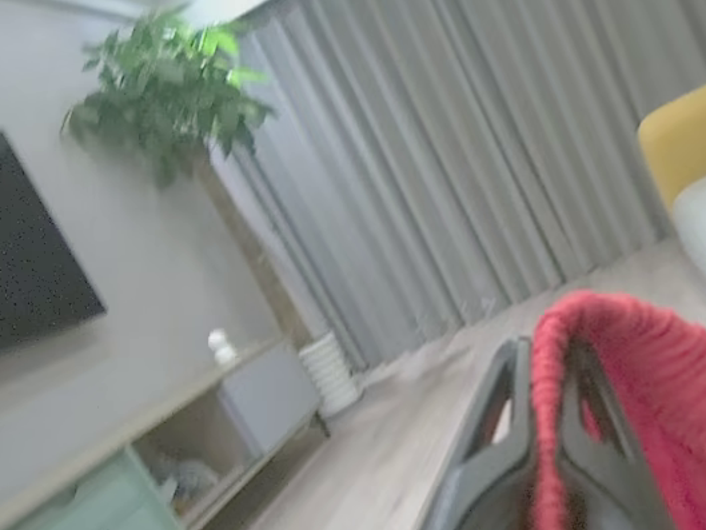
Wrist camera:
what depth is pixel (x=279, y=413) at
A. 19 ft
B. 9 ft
B.
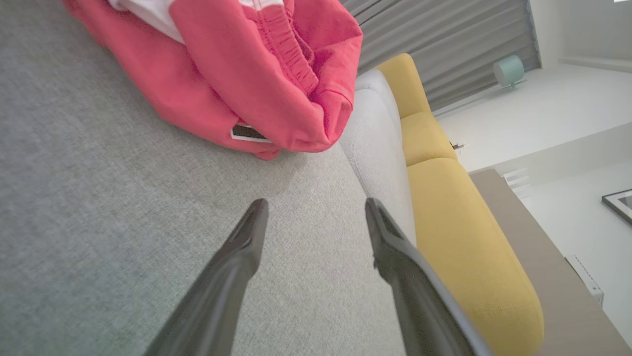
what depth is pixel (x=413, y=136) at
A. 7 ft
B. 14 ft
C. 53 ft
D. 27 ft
A.
